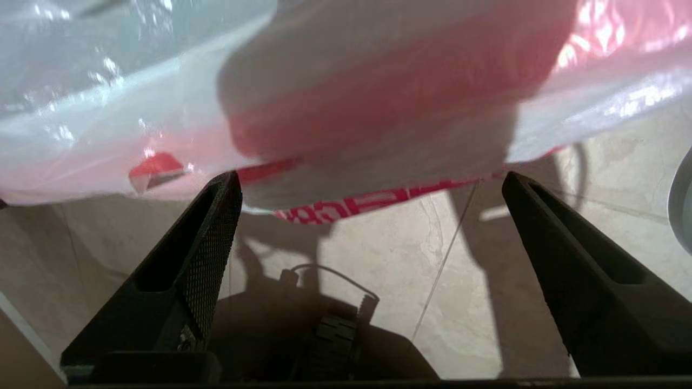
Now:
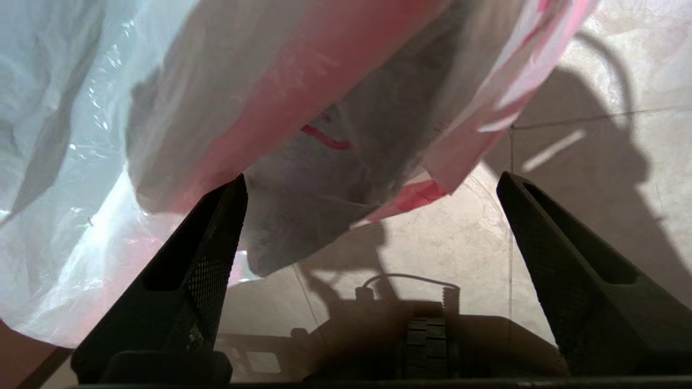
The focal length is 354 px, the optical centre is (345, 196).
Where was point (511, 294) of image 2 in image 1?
[421, 319]
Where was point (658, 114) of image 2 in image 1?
[592, 204]
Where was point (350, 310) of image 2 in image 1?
[268, 289]
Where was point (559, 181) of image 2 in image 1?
[499, 232]
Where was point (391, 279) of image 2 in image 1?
[321, 271]
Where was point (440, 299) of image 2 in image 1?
[357, 304]
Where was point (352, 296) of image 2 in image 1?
[276, 276]
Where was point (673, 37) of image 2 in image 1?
[624, 147]
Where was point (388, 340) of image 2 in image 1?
[294, 329]
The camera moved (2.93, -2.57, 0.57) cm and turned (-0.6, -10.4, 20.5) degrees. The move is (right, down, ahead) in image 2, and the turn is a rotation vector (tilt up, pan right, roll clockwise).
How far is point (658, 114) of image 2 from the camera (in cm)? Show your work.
Match in image 1: (592, 204)
Lens distortion: small
With the camera's turn undone = (592, 204) rotated by (0.6, 10.4, -20.5) degrees = (685, 87)
Parallax in x = 685 − 658 = 27 px
Pixels from centre = 685 − 345 = 340 px
Depth = (focal length × move right − pixels from centre × move ahead) / parallax = (354 × 2.93 − 340 × 0.57) / 27 = (1037.22 − 193.8) / 27 = 843.42 / 27 = 31.2 cm
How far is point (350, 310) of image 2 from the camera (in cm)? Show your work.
Match in image 1: (268, 289)
Lens distortion: small
With the camera's turn undone = (268, 289) rotated by (0.6, 10.4, -20.5) degrees = (368, 293)
Parallax in x = 368 − 350 = 18 px
Pixels from centre = 368 − 345 = 23 px
Depth = (focal length × move right − pixels from centre × move ahead) / parallax = (354 × 2.93 − 23 × 0.57) / 18 = (1037.22 − 13.11) / 18 = 1024.11 / 18 = 56.9 cm
